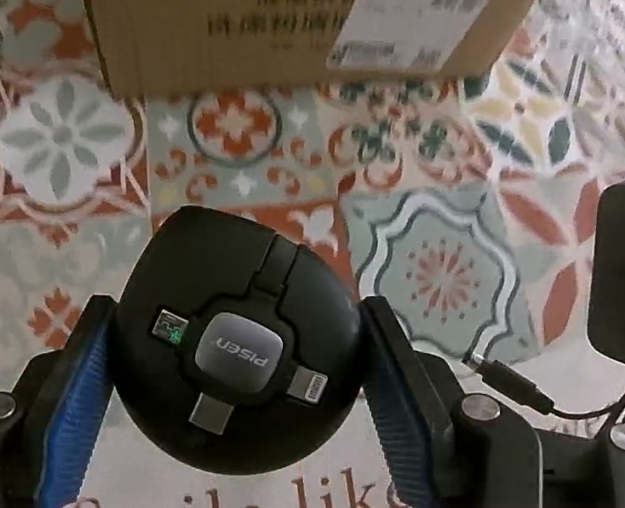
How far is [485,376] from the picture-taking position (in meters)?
0.24

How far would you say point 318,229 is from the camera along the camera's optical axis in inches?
10.14

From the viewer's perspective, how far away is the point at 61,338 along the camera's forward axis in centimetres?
21.5

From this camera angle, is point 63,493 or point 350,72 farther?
point 350,72

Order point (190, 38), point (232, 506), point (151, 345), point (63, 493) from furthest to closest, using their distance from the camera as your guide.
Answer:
point (190, 38)
point (232, 506)
point (151, 345)
point (63, 493)

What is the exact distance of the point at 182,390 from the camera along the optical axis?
3.84 inches

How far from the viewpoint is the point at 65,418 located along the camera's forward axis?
0.250 ft

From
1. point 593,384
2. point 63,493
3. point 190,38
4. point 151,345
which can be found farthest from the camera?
point 593,384

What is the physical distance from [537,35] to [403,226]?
8.30 inches

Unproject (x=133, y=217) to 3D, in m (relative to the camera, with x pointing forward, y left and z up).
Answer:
(0.242, 0.086, 0.017)

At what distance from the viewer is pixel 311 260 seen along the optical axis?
0.11 meters

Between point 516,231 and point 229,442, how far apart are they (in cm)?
22.8

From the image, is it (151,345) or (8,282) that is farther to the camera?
(8,282)

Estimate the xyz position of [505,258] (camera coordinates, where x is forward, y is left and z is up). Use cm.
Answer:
(27.2, -10.5, -0.5)

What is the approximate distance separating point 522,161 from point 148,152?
0.22m

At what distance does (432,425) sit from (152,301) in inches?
2.29

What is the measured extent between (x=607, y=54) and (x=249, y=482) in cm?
40.1

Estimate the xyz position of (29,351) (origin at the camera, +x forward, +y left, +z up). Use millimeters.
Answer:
(210, 125, -48)

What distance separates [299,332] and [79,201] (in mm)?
181

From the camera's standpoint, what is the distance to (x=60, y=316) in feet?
0.72

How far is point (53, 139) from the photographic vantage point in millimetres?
248

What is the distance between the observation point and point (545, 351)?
257 millimetres
